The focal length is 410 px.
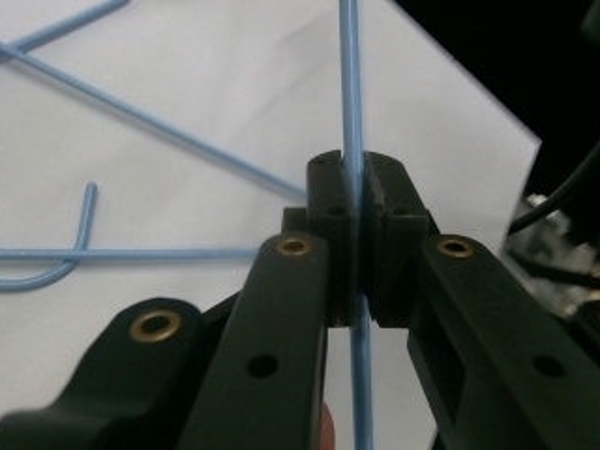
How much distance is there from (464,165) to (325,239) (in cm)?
28.7

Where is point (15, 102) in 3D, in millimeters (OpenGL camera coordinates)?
(-136, 59, -204)

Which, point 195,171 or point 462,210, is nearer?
point 195,171

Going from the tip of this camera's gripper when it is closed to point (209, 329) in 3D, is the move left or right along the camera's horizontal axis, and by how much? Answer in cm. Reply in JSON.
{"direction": "left", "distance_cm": 2.7}

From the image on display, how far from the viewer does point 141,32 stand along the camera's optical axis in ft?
0.832

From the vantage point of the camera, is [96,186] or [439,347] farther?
[96,186]

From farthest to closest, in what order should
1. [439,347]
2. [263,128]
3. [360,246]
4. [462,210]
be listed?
[462,210]
[263,128]
[360,246]
[439,347]

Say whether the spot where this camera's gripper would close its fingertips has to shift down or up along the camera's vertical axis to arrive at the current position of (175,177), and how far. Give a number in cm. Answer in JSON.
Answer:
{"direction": "up", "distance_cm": 2.1}

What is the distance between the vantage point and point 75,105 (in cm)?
21.6

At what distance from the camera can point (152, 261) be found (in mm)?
199

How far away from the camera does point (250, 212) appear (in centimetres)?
23.2

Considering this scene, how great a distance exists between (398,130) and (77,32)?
0.730 ft

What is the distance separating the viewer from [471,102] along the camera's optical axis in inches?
15.21

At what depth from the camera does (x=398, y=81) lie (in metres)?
0.349

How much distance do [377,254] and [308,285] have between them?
0.98 inches

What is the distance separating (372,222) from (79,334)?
141mm

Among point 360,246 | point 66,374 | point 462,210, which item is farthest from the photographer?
point 462,210

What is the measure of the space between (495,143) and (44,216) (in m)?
0.360

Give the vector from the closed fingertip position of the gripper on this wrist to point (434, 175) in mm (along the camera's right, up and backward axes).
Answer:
(95, 35, -210)

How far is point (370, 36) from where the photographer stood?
0.360 m

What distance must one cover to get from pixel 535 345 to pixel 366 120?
0.273 meters

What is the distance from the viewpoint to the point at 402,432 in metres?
0.215

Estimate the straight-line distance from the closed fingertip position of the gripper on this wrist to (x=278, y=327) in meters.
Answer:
0.053

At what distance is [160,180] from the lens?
218 mm

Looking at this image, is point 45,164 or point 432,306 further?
point 45,164

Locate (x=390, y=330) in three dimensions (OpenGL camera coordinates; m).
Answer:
(0.055, -0.063, -0.239)

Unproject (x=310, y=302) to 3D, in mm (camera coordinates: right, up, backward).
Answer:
(2, -12, -65)
